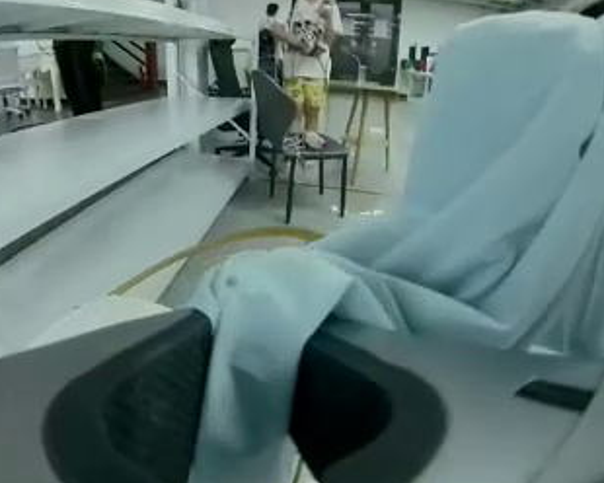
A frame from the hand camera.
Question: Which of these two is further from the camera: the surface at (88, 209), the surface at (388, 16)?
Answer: surface at (388, 16)

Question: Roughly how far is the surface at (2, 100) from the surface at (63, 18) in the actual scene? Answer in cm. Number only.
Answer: 347.6

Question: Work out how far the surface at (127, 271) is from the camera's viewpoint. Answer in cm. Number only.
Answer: 94.2

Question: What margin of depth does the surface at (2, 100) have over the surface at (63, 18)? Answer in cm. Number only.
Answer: 163.4

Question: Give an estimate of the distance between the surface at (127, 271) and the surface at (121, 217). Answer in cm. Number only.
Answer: 39.4

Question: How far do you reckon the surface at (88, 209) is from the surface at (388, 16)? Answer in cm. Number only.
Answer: 638.8

